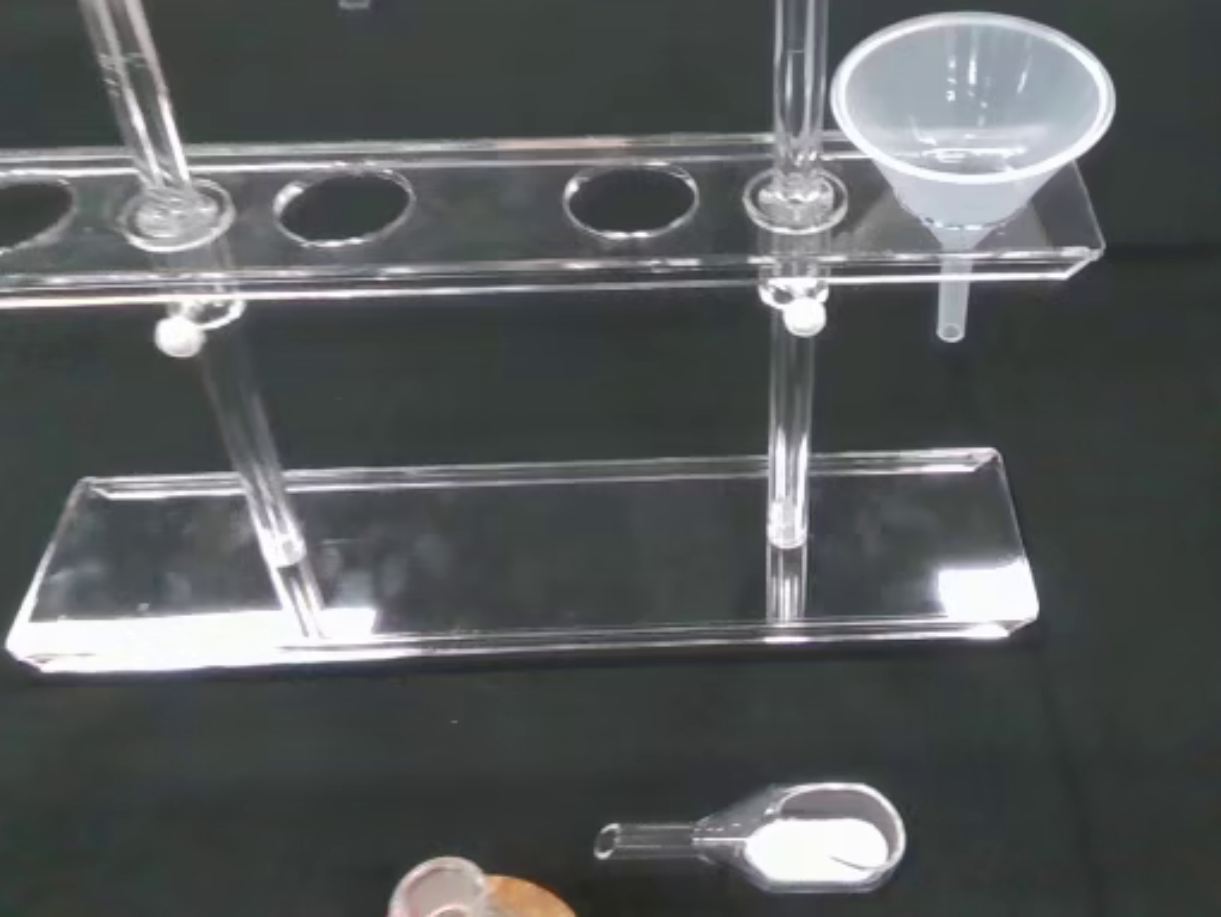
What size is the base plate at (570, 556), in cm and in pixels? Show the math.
Actual span ≈ 40.5 cm
Edge pixels: (36, 577), (1017, 542)
Span in pixels = √((1017 - 36)² + (577 - 542)²) = 982 px
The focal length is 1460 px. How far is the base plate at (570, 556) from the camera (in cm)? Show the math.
Depth = focal length × actual span / span in pixels = 1460 × 40.5 / 982 = 60.2 cm
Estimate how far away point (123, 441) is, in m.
0.67
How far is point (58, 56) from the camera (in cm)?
91.0
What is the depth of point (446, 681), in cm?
56.9
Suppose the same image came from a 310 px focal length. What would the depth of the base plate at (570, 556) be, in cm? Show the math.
Depth = focal length × actual span / span in pixels = 310 × 40.5 / 982 = 12.8 cm
